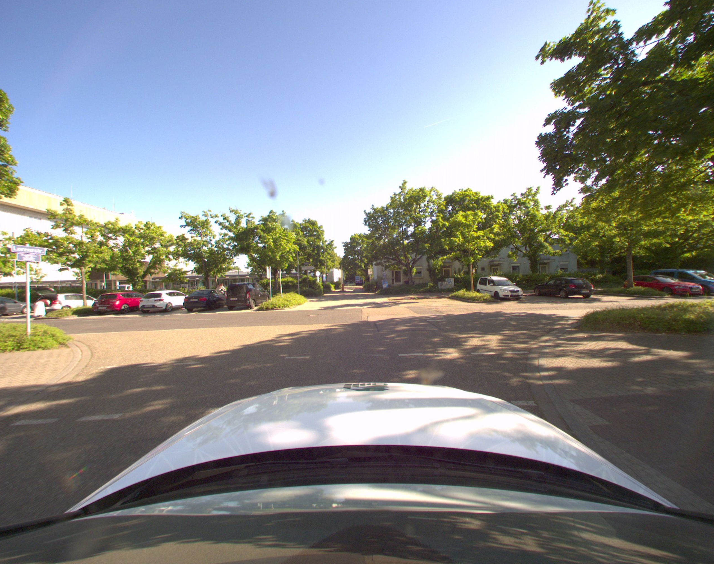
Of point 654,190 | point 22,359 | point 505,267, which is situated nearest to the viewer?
point 22,359

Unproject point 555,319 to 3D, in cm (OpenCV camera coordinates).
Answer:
(672, 126, 908)

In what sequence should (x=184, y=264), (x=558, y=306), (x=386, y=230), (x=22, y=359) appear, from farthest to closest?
(x=184, y=264) > (x=386, y=230) > (x=558, y=306) > (x=22, y=359)

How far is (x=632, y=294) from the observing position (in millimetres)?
18286

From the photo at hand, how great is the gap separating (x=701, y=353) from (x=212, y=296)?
21568 mm

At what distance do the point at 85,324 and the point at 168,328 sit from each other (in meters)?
5.77

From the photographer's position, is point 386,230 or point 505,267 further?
point 505,267

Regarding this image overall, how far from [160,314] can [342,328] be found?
48.8 ft

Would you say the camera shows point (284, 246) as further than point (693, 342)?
Yes

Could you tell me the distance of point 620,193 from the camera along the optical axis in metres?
9.34

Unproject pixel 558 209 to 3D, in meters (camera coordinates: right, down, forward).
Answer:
(20.13, -7.13, 26.71)

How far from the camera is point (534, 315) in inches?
398

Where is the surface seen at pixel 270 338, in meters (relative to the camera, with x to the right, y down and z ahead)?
(-2.39, 1.54, 7.57)

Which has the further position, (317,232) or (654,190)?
(317,232)

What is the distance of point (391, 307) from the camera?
15876 mm

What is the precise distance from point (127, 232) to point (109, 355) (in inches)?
1083

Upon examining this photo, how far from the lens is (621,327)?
6.96 metres

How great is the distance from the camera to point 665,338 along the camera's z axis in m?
5.69

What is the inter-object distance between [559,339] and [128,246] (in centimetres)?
3651

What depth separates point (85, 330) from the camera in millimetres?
10946

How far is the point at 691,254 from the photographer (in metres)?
29.0

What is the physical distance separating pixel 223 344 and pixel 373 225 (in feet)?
68.4

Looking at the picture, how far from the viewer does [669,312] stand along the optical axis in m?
6.71
